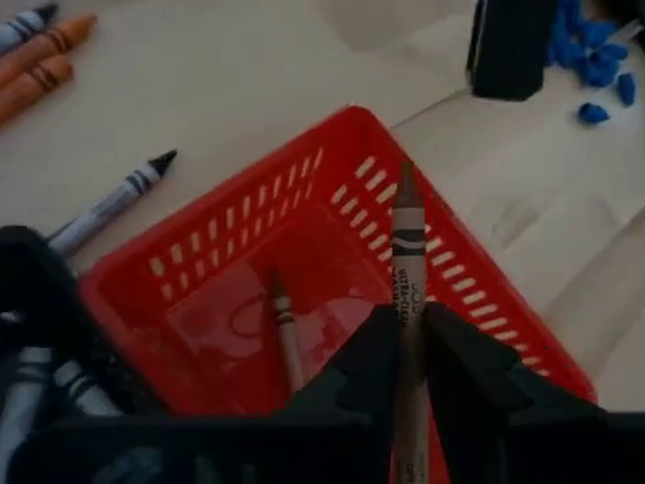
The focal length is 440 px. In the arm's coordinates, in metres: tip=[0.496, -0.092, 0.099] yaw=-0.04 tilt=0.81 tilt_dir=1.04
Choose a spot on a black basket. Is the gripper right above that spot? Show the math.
Black basket: pixel (11, 303)
Where the gripper would land: (304, 354)
Offset right in the picture ≈ -0.099 m
Offset up in the picture ≈ 0.009 m
Picture right, in the arm's axes = (cos(yaw), sin(yaw)) = (cos(-0.04), sin(-0.04)) = (0.999, -0.040)
Picture up, in the arm's axes = (-sin(yaw), cos(yaw)) = (0.040, 0.999)
Move = offset right × picture right + offset up × picture up = -0.099 × (0.999, -0.040) + 0.009 × (0.040, 0.999) = (-0.099, 0.013) m
New position = tip + move = (0.496, -0.092) + (-0.099, 0.013) = (0.397, -0.079) m
Length of the move = √((-0.099)² + 0.013²) = 0.100 m
Lined up (within 0.02 m)? 0.100 ≥ 0.02, so no
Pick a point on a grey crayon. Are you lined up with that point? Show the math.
Grey crayon: pixel (79, 229)
Where the gripper would land: (304, 354)
Offset right in the picture ≈ -0.091 m
Offset up in the picture ≈ 0.042 m
Picture right, in the arm's axes = (cos(yaw), sin(yaw)) = (cos(-0.04), sin(-0.04)) = (0.999, -0.040)
Picture up, in the arm's axes = (-sin(yaw), cos(yaw)) = (0.040, 0.999)
Move = offset right × picture right + offset up × picture up = -0.091 × (0.999, -0.040) + 0.042 × (0.040, 0.999) = (-0.089, 0.046) m
New position = tip + move = (0.496, -0.092) + (-0.089, 0.046) = (0.407, -0.046) m
Length of the move = √((-0.089)² + 0.046²) = 0.100 m
Lined up (within 0.02 m)? 0.100 ≥ 0.02, so no
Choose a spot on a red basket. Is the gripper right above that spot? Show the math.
Red basket: pixel (294, 217)
Where the gripper would land: (304, 354)
Offset right in the picture ≈ -0.008 m
Offset up in the picture ≈ 0.062 m
Picture right, in the arm's axes = (cos(yaw), sin(yaw)) = (cos(-0.04), sin(-0.04)) = (0.999, -0.040)
Picture up, in the arm's axes = (-sin(yaw), cos(yaw)) = (0.040, 0.999)
Move = offset right × picture right + offset up × picture up = -0.008 × (0.999, -0.040) + 0.062 × (0.040, 0.999) = (-0.006, 0.062) m
New position = tip + move = (0.496, -0.092) + (-0.006, 0.062) = (0.490, -0.030) m
Length of the move = √((-0.006)² + 0.062²) = 0.062 m
Lined up (within 0.02 m)? 0.062 ≥ 0.02, so no
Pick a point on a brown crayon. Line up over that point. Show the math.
Brown crayon: pixel (62, 38)
Where the gripper would land: (304, 354)
Offset right in the picture ≈ -0.112 m
Offset up in the picture ≈ 0.123 m
Picture right, in the arm's axes = (cos(yaw), sin(yaw)) = (cos(-0.04), sin(-0.04)) = (0.999, -0.040)
Picture up, in the arm's axes = (-sin(yaw), cos(yaw)) = (0.040, 0.999)
Move = offset right × picture right + offset up × picture up = -0.112 × (0.999, -0.040) + 0.123 × (0.040, 0.999) = (-0.107, 0.127) m
New position = tip + move = (0.496, -0.092) + (-0.107, 0.127) = (0.389, 0.035) m
Length of the move = √((-0.107)² + 0.127²) = 0.166 m
Lined up to begin with (within 0.02 m)? 0.166 ≥ 0.02, so no
